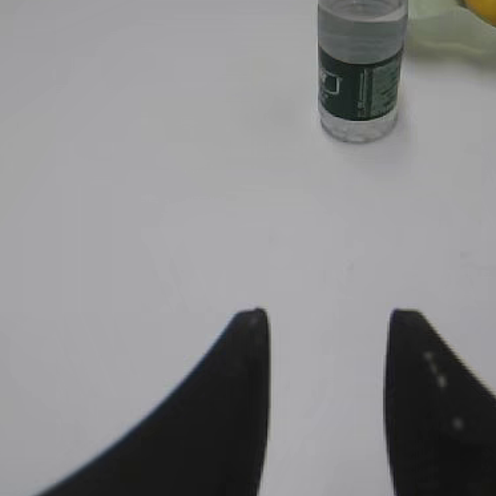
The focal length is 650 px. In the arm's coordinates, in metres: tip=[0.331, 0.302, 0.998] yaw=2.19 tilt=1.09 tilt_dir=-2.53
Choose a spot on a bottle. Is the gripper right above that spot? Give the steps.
Bottle: pixel (362, 3)
Going straight down, the gripper lands: below the image
Error right in the image ≈ 0.028 m
Error up in the image ≈ 0.292 m
Image right, in the arm's axes = (cos(yaw), sin(yaw)) = (cos(2.19), sin(2.19)) = (-0.580, 0.814)
Image up, in the arm's axes = (-sin(yaw), cos(yaw)) = (-0.814, -0.580)
Move = error right * image right + error up * image up = 0.028 * (-0.580, 0.814) + 0.292 * (-0.814, -0.580) = (-0.254, -0.147) m
Target = tip + move = (0.331, 0.302) + (-0.254, -0.147) = (0.077, 0.155) m
Length of the move = sqrt((-0.254)^2 + (-0.147)^2) = 0.293 m
Lined up (within 0.02 m)? 0.293 >= 0.02, so no
